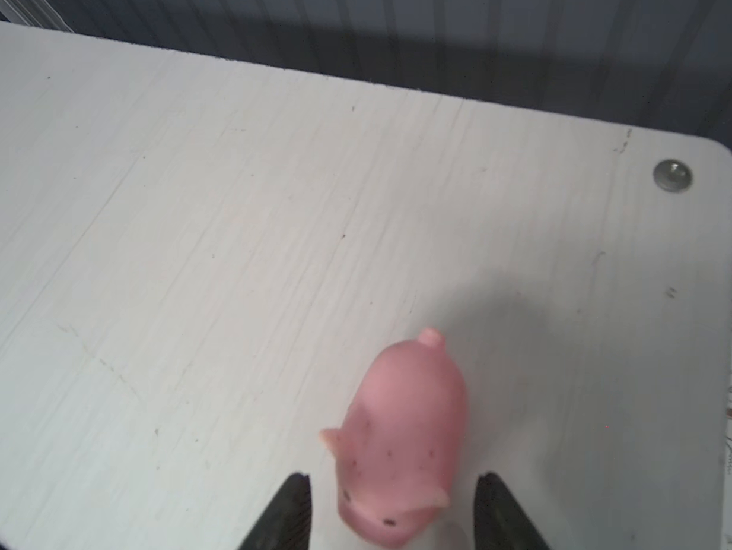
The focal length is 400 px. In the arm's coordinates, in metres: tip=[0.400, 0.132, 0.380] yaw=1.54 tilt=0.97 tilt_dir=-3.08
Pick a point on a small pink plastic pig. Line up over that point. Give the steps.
Small pink plastic pig: at (396, 442)
Where the gripper would land: (388, 494)
Error right in the picture ≈ 0.003 m
Error up in the picture ≈ 0.009 m
Picture right, in the arm's axes = (cos(yaw), sin(yaw)) = (cos(1.54), sin(1.54)) = (0.031, 1.000)
Picture up, in the arm's axes = (-sin(yaw), cos(yaw)) = (-1.000, 0.031)
Move = error right × picture right + error up × picture up = 0.003 × (0.031, 1.000) + 0.009 × (-1.000, 0.031) = (-0.009, 0.003) m
Target = tip + move = (0.400, 0.132) + (-0.009, 0.003) = (0.391, 0.135) m
Length of the move = √((-0.009)² + 0.003²) = 0.009 m
Lined up to begin with (within 0.02 m)? 0.009 < 0.02, so yes
